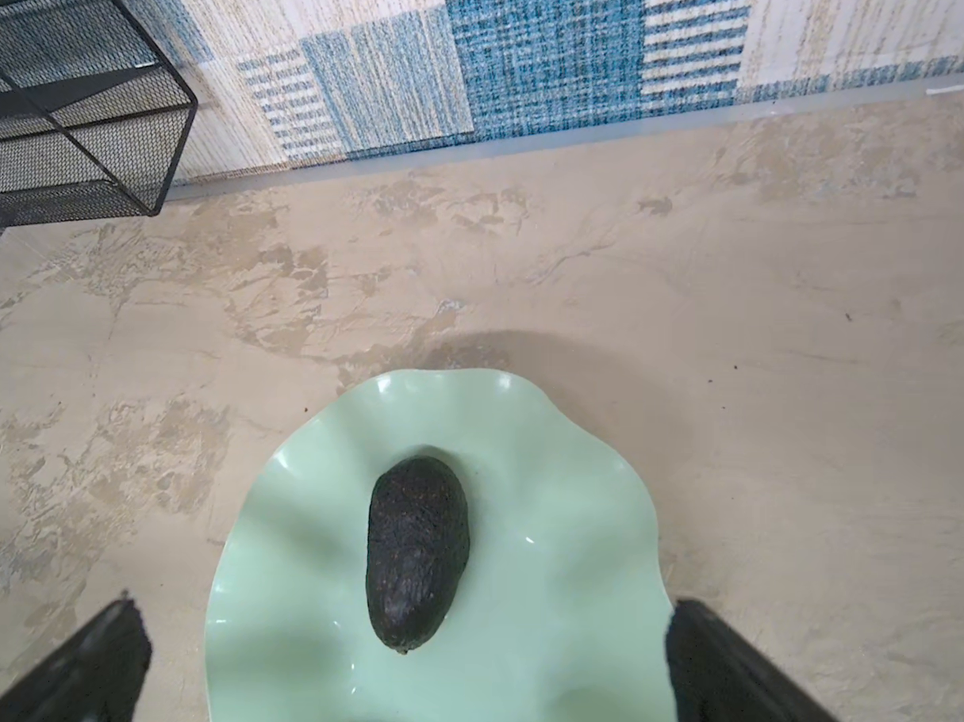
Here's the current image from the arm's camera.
Jaw opening for the dark avocado at x=416, y=520? I need it in cm. Tell me briefly.
Answer:
It's about 5.2 centimeters across.
If I drew a straight line from the dark avocado at x=416, y=520 to the pale green fruit bowl at x=517, y=718, how long would it be? I need it in cm. Tell me briefly.
Answer:
I get 10.2 centimeters.
Let me know the depth of the dark avocado at x=416, y=520. I need it in cm. Tell me briefly.
Answer:
It's roughly 27.6 centimeters from the lens.
